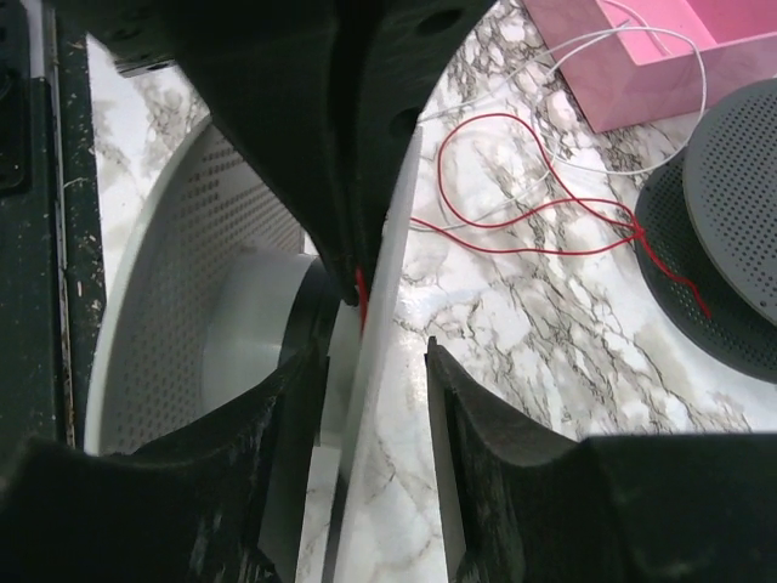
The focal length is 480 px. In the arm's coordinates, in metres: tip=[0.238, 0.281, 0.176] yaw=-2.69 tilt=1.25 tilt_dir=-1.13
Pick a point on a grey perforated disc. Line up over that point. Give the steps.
Grey perforated disc: pixel (730, 175)
Where the gripper would land: (372, 422)
Error right in the image ≈ 0.218 m
Error up in the image ≈ 0.136 m
Image right, in the arm's axes = (cos(yaw), sin(yaw)) = (cos(-2.69), sin(-2.69)) = (-0.900, -0.436)
Image up, in the arm's axes = (-sin(yaw), cos(yaw)) = (0.436, -0.900)
Move = error right × image right + error up × image up = 0.218 × (-0.900, -0.436) + 0.136 × (0.436, -0.900) = (-0.137, -0.217) m
Target = tip + move = (0.238, 0.281) + (-0.137, -0.217) = (0.101, 0.064) m
Distance to move = √((-0.137)² + (-0.217)²) = 0.257 m
Lined up already (within 0.02 m)? 0.257 ≥ 0.02, so no
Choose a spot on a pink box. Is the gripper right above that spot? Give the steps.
Pink box: pixel (624, 81)
Where the gripper would land: (372, 422)
Error right in the image ≈ 0.172 m
Error up in the image ≈ 0.218 m
Image right, in the arm's axes = (cos(yaw), sin(yaw)) = (cos(-2.69), sin(-2.69)) = (-0.900, -0.436)
Image up, in the arm's axes = (-sin(yaw), cos(yaw)) = (0.436, -0.900)
Move = error right × image right + error up × image up = 0.172 × (-0.900, -0.436) + 0.218 × (0.436, -0.900) = (-0.060, -0.271) m
Target = tip + move = (0.238, 0.281) + (-0.060, -0.271) = (0.178, 0.010) m
Distance to move = √((-0.060)² + (-0.271)²) = 0.278 m
Lined up (within 0.02 m)? 0.278 ≥ 0.02, so no
